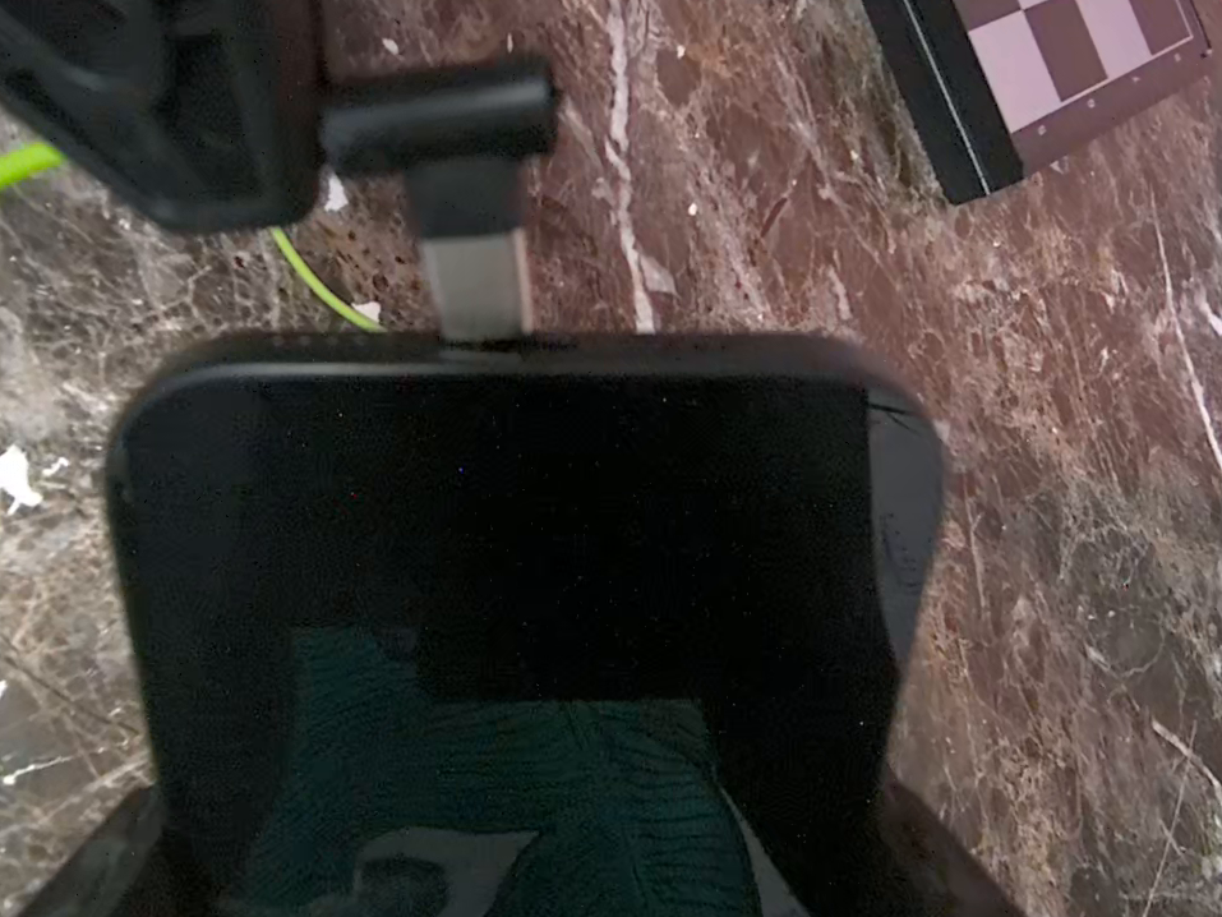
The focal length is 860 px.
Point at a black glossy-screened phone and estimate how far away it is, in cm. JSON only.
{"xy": [521, 594], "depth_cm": 7.1}
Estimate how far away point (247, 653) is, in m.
0.073
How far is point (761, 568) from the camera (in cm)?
7.0
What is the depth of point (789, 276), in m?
0.260
